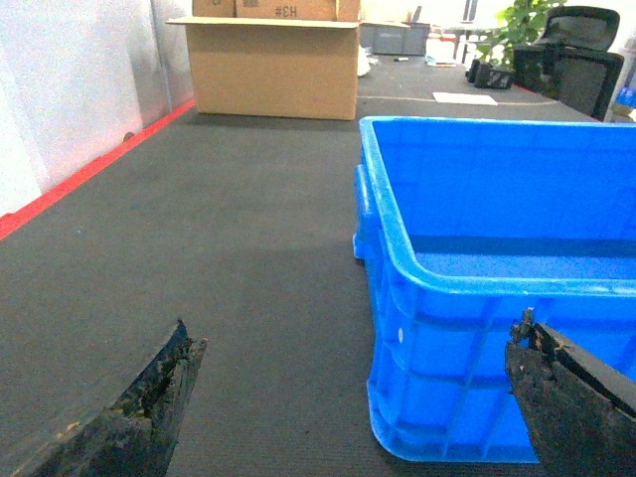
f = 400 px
The photo places the dark ribbed floor mat at <219, 239> at a depth of 0.566 meters.
The photo places point <187, 385> at a depth of 0.093 meters.
The photo places point <469, 156> at a depth of 0.489 meters.
The photo places point <482, 93> at a depth of 1.527 meters.
The photo places point <39, 79> at a depth of 0.683 meters.
The photo places point <266, 151> at a depth of 0.893 meters.
The distance between the lens and point <467, 380> is 0.243 meters.
The scene depth at point <471, 302> is 0.213 meters.
